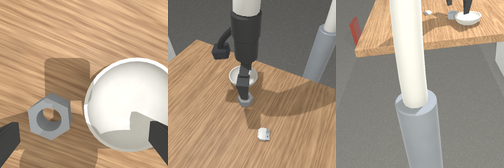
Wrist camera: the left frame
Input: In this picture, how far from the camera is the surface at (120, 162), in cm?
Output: 16.0 centimeters.
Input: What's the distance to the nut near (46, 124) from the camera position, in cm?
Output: 14.0 centimeters.
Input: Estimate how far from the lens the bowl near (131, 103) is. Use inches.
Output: 5.6 inches.
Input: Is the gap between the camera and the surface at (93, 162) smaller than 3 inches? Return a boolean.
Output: False
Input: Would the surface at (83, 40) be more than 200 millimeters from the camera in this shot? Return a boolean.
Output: False
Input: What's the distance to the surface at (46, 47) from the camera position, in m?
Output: 0.135 meters.
